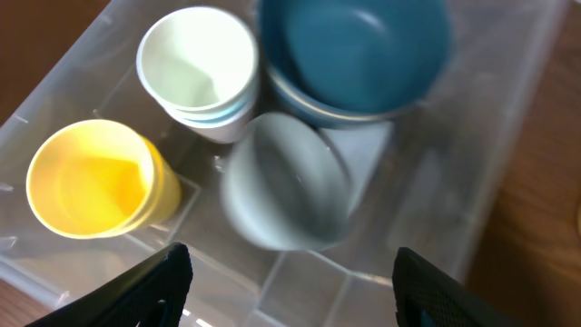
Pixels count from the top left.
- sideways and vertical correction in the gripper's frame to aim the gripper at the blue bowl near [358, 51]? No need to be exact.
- The sideways and vertical offset from the gripper's axis to the blue bowl near [358, 51] is 7 cm right and 5 cm up.
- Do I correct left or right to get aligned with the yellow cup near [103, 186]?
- Going by the photo, left.
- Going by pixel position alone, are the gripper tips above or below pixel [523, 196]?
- In the photo, the gripper tips are below pixel [523, 196].
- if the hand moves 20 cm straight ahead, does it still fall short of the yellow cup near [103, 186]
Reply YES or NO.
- NO
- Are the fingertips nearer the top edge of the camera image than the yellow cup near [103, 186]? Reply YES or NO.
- NO.
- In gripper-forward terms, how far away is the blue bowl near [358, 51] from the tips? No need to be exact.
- 27 cm from the fingertips.
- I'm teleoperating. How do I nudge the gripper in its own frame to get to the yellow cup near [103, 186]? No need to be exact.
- Go 15 cm left, 5 cm down and 14 cm forward.
